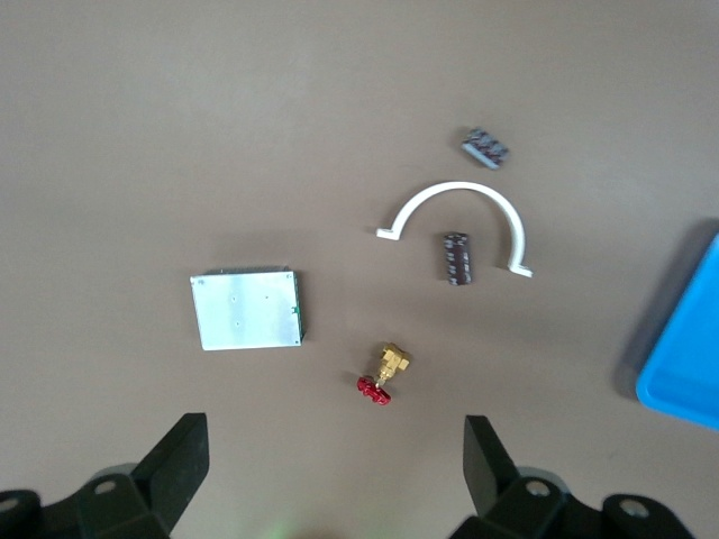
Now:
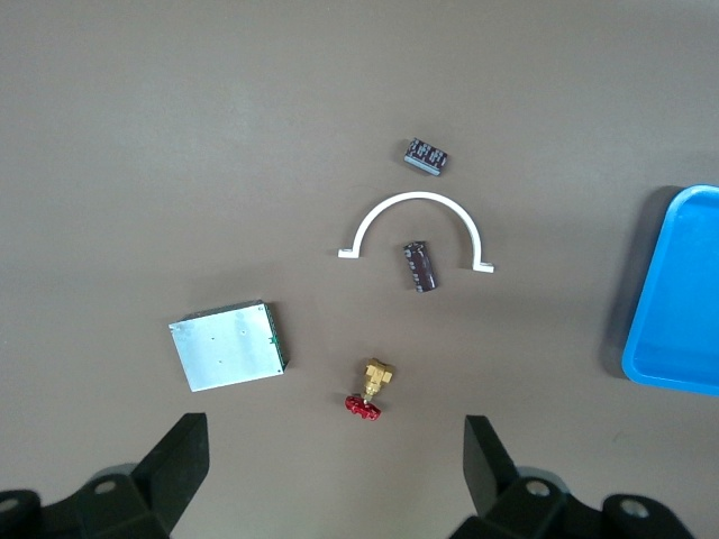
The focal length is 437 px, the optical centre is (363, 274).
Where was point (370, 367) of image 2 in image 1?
[388, 352]
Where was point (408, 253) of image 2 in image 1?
[448, 243]
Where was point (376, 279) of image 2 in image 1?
[410, 264]
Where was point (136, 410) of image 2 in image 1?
[139, 359]
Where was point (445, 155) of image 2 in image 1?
[505, 150]
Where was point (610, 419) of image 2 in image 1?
[611, 437]
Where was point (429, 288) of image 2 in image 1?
[463, 282]
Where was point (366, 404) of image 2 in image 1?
[378, 388]
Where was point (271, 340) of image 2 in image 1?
[294, 310]
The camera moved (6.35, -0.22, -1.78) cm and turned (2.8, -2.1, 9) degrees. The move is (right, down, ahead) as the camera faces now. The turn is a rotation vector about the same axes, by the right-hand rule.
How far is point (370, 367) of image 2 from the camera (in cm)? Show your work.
Same point in image 1: (388, 352)
Lens distortion: small
With the camera's turn undone = (388, 352) rotated by (-2.8, 2.1, -9) degrees = (418, 368)
Parallax in x = 418 - 370 = 48 px
Pixels from centre = 418 - 363 = 55 px
Depth = (focal length × move right - pixels from centre × move ahead) / parallax = (437 × 6.35 - 55 × (-1.78)) / 48 = (2774.95 - (-97.9)) / 48 = 2872.85 / 48 = 59.9 cm
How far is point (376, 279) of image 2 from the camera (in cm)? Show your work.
Same point in image 1: (410, 264)
Lens distortion: small
With the camera's turn undone = (410, 264) rotated by (-2.8, 2.1, -9) degrees = (426, 277)
Parallax in x = 426 - 376 = 50 px
Pixels from centre = 426 - 363 = 63 px
Depth = (focal length × move right - pixels from centre × move ahead) / parallax = (437 × 6.35 - 63 × (-1.78)) / 50 = (2774.95 - (-112.14)) / 50 = 2887.09 / 50 = 57.7 cm
